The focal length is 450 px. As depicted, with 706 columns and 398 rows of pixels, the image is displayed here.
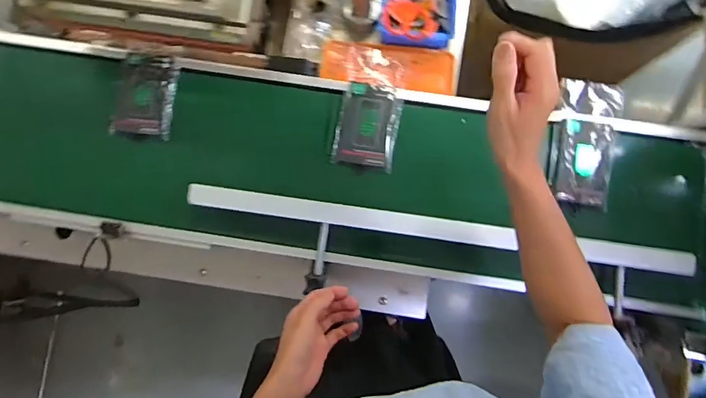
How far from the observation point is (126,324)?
4.730 ft

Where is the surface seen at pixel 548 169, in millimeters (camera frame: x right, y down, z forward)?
(308, -47, 709)

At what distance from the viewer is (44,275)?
1.391 metres

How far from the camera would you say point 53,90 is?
88.0cm

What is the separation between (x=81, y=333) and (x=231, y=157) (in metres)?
0.964

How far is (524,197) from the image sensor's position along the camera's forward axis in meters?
0.468

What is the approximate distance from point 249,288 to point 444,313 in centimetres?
141.6

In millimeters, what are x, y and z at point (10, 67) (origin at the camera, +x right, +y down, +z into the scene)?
(-634, -243, 835)

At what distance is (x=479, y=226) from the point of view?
0.678 m

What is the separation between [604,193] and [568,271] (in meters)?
0.286

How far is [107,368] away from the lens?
1399mm

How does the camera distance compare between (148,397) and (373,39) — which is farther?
(148,397)

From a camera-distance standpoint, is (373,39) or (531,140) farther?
(373,39)

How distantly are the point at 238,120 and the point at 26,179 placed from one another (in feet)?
1.495

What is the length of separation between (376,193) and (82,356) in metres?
1.125

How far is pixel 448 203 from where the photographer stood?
821mm

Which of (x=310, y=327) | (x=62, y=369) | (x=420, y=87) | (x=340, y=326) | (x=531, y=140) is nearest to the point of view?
(x=531, y=140)

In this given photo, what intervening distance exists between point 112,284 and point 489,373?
1.205 meters

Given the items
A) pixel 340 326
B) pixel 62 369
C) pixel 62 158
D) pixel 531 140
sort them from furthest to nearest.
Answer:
pixel 62 369
pixel 62 158
pixel 340 326
pixel 531 140

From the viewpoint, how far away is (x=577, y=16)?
100.3 cm

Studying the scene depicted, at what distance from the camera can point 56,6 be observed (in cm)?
63.3

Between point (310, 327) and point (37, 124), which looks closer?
point (310, 327)

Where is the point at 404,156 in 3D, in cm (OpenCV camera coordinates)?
(9.5, -7.8, 83.1)
